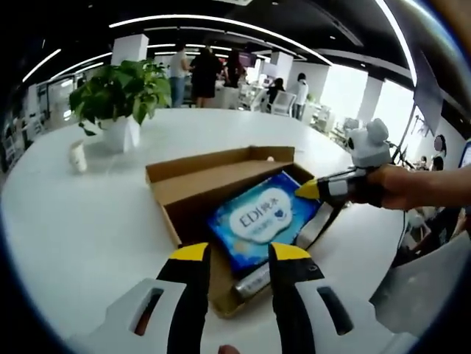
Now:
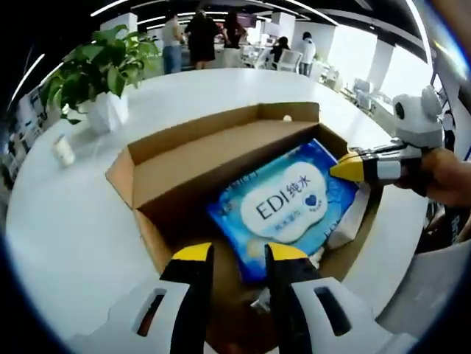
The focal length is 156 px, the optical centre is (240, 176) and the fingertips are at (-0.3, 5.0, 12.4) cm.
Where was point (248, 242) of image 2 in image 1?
[234, 242]
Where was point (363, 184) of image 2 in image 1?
[323, 202]
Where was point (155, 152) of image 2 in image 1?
[168, 175]
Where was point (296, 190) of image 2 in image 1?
[268, 207]
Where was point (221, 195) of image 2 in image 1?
[216, 212]
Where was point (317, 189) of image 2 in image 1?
[284, 206]
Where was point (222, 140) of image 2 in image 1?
[221, 173]
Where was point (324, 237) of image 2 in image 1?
[291, 239]
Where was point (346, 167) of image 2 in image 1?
[305, 189]
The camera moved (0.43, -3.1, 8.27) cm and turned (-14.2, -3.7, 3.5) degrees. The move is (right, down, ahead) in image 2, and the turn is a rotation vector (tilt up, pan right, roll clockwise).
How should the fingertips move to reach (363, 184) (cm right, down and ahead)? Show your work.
In image 1: (323, 202)
Lens distortion: too large to triangulate
Depth by eye ≈ 17.1 cm
Right of the camera ≈ 17.5 cm
Down from the camera ≈ 1.2 cm
From the fingertips = (right, down, depth) − fingertips = (17.5, 1.2, 17.1) − (-0.3, 5.0, 12.4) = (17.8, -3.8, 4.7) cm
Would the fingertips close on that exact spot? no
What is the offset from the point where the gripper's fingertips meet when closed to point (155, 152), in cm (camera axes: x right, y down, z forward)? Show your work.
In image 1: (168, 175)
Lens distortion: too large to triangulate
Depth by eye ≈ 23.7 cm
Right of the camera ≈ -14.6 cm
Down from the camera ≈ -4.1 cm
From the fingertips = (right, down, depth) − fingertips = (-14.6, -4.1, 23.7) − (-0.3, 5.0, 12.4) = (-14.3, -9.1, 11.3) cm
Would the fingertips close on that exact spot? no
